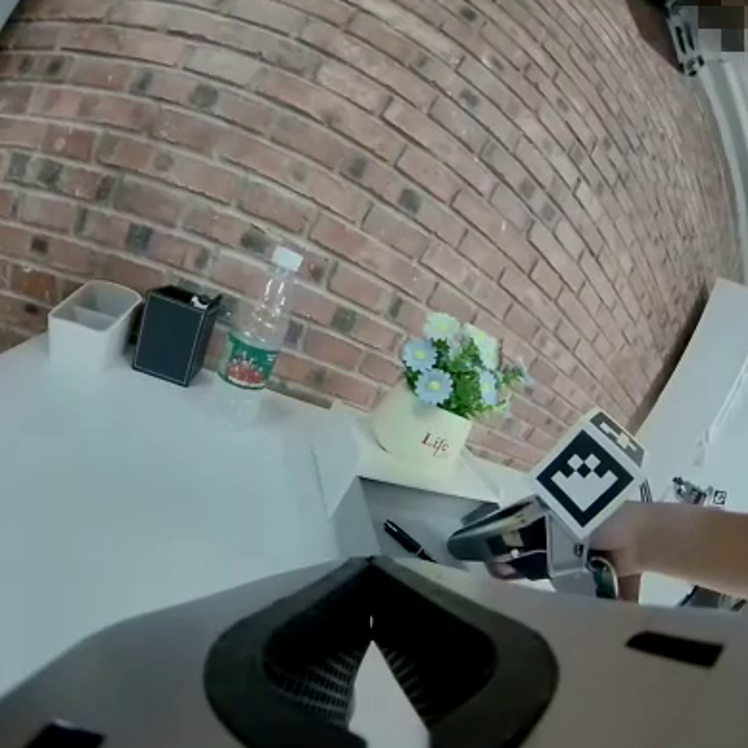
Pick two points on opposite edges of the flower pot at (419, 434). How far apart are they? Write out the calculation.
True span ≈ 11.9 cm
Edges: (376, 408), (459, 452)
Span in the image = √((459 − 376)² + (452 − 408)²) = 94 px
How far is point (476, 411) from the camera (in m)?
0.344
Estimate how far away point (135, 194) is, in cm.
30.6
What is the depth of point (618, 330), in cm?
72.6
